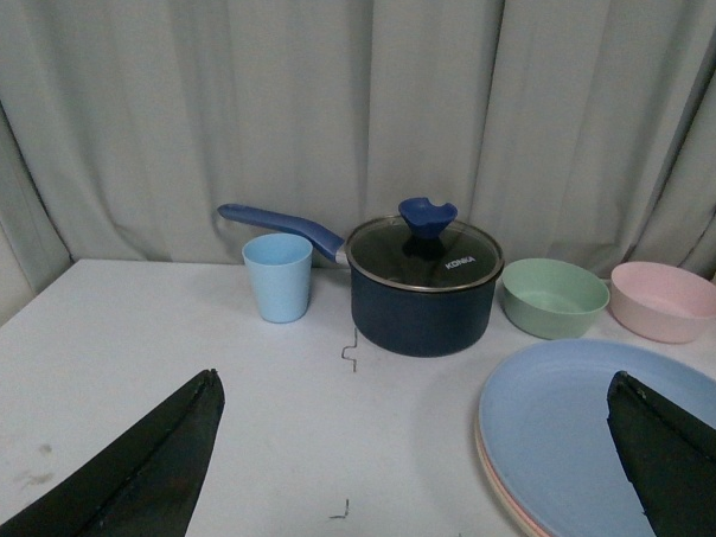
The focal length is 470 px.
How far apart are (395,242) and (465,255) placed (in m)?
0.077

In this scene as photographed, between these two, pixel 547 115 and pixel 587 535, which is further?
pixel 547 115

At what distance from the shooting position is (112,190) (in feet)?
1.941

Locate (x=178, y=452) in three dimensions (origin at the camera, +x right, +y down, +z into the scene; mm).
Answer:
(-31, 32, 81)

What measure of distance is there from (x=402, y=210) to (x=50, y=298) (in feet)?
1.463

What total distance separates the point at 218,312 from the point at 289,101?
0.254 m

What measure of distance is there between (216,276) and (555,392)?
1.412ft

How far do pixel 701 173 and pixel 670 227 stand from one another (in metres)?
0.073

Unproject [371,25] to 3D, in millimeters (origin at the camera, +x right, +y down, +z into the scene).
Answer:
(14, -242, 472)

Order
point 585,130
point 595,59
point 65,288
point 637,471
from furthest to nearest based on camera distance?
point 65,288
point 585,130
point 595,59
point 637,471

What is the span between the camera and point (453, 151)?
538 mm

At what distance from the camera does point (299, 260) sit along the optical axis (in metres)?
0.504

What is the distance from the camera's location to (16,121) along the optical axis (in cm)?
53.6

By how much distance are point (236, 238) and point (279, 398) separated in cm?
25.3

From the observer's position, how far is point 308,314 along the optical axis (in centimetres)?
56.0

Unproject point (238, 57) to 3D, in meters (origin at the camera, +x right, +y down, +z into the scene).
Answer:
(-0.122, -0.217, 0.487)

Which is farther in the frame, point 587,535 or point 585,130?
point 585,130

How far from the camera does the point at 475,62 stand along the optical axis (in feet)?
1.581

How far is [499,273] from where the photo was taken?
0.483 metres

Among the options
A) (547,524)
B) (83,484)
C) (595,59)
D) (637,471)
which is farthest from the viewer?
(595,59)

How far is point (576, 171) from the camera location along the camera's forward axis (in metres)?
0.551

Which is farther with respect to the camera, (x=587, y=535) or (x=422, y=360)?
(x=422, y=360)

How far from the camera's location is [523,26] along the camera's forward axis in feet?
1.494
